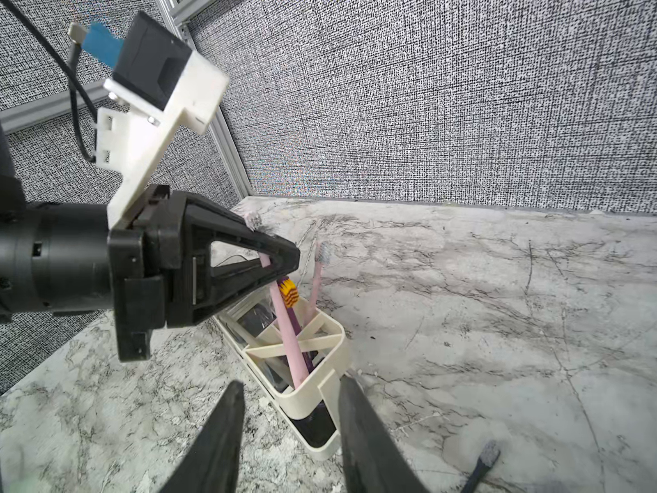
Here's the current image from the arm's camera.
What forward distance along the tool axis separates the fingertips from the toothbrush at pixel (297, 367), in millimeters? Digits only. 90
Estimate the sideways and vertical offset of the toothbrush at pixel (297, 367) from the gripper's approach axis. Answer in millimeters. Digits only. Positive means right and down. [4, 93]
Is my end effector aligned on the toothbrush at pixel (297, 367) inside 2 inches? No.
